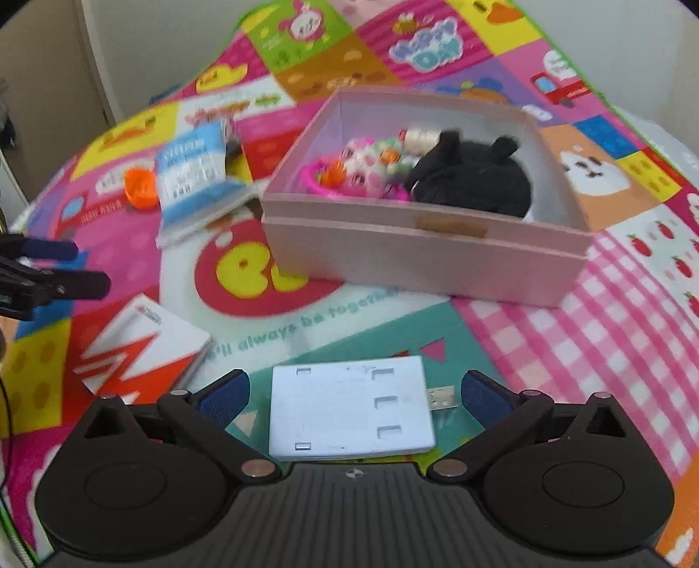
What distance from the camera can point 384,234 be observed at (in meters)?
0.177

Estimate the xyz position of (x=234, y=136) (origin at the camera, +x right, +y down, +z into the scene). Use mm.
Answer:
(-141, -185, 331)

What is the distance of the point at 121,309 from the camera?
0.684 feet

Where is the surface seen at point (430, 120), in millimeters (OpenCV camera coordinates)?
(77, -177, 293)

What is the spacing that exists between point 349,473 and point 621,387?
197 millimetres

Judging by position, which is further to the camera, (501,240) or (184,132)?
(184,132)

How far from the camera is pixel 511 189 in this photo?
19.5cm

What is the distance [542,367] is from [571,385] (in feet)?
0.075

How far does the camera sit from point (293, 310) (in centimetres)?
20.7

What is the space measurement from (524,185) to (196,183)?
0.260m

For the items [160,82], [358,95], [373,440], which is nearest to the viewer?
[373,440]

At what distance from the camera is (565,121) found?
15.47 inches

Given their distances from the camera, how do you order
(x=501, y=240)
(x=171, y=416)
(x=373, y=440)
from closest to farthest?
(x=171, y=416), (x=373, y=440), (x=501, y=240)

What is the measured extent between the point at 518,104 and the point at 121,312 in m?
0.603

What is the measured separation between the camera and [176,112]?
1.484 ft

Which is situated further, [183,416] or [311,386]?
[311,386]

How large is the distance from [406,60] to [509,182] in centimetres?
46.3

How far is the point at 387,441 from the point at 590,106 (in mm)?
629

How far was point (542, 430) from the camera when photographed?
0.076 m

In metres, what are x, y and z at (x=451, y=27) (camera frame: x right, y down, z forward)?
(0.183, -0.506, 0.442)

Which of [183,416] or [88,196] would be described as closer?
[183,416]

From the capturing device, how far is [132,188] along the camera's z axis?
28.1 cm

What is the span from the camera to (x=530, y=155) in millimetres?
252
